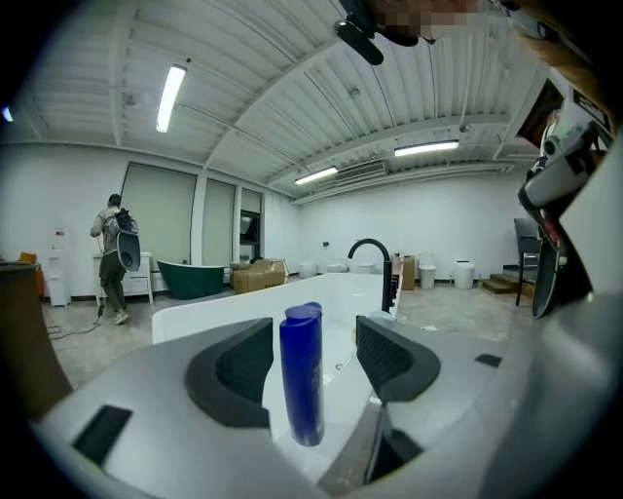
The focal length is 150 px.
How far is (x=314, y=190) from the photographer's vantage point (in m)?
4.534

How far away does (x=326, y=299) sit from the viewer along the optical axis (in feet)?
4.374

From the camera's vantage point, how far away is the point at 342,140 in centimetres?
240.1

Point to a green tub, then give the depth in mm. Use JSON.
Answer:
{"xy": [190, 278], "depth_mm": 2021}

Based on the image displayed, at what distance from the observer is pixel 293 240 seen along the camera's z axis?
485.1cm

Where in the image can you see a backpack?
[123, 240]

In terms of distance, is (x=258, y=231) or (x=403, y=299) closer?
(x=403, y=299)

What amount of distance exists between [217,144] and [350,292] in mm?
3162

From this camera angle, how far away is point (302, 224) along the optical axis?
5027 millimetres

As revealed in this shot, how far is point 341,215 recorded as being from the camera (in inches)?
167.06

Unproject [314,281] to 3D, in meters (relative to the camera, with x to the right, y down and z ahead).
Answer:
(0.014, 0.279, 1.240)

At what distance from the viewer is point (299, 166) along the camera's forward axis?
2.922m

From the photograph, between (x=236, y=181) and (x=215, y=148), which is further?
(x=236, y=181)

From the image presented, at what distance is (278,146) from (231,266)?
2636 mm

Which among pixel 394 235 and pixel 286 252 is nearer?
pixel 394 235

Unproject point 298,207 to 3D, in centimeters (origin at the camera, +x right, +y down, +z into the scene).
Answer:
(-52.7, -146.1, 507.3)

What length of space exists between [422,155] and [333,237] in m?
3.149

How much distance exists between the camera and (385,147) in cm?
247.5

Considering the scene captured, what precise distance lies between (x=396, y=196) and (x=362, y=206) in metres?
0.937
